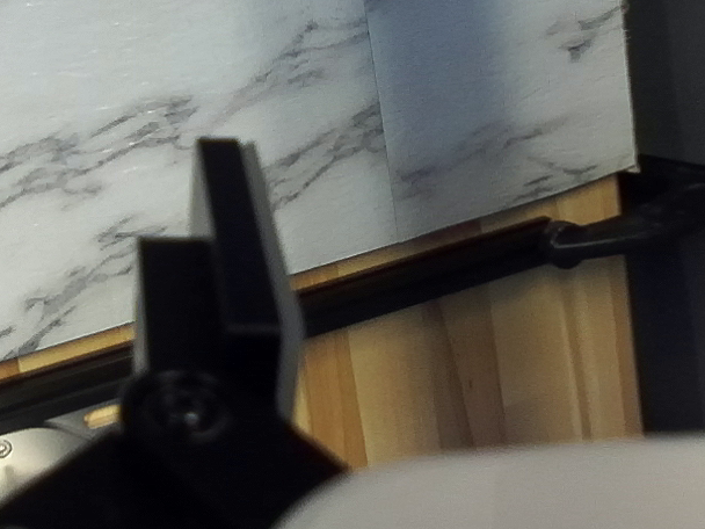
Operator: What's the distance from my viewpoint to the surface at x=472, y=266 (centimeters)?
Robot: It's roughly 69.4 cm from the lens.
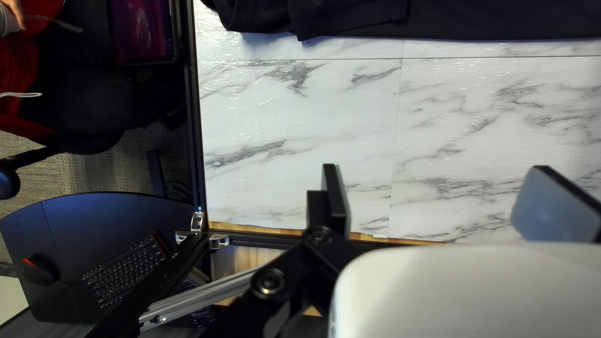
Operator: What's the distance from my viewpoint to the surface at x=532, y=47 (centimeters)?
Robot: It's roughly 43.3 cm from the lens.
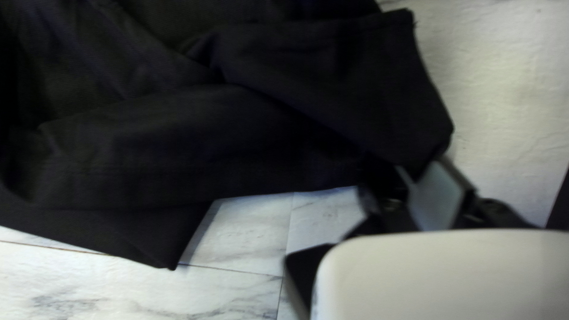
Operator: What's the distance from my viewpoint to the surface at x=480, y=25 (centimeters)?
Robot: It's roughly 16.2 cm from the lens.
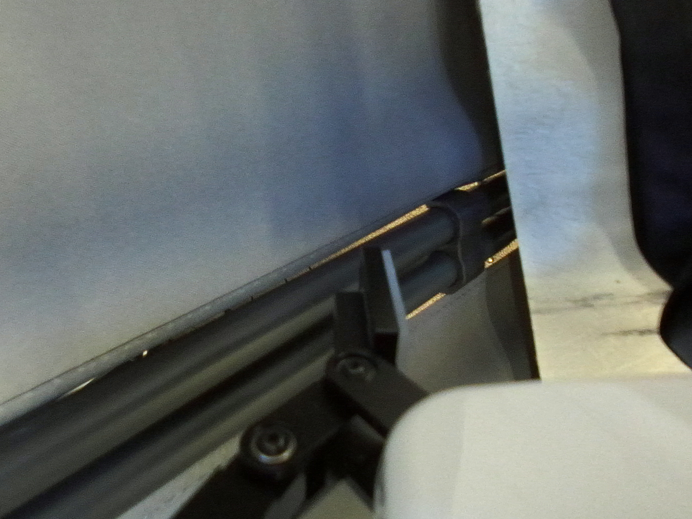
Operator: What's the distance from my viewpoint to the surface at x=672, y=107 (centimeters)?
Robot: It's roughly 19.7 cm from the lens.
